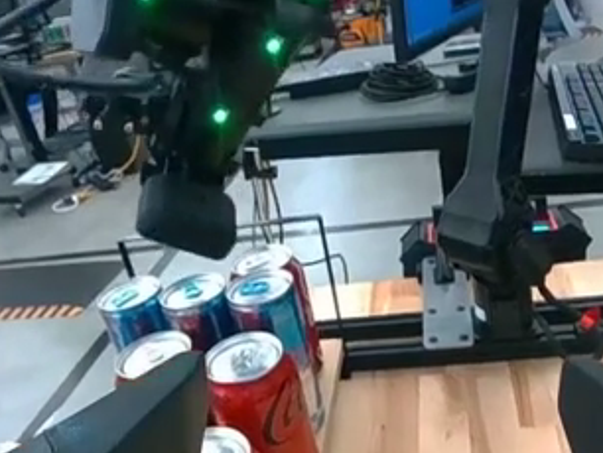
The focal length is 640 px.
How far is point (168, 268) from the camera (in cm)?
299.0
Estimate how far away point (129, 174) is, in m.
4.33
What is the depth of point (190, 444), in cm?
9.6
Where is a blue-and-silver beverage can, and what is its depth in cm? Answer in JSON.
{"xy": [131, 310], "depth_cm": 49.2}
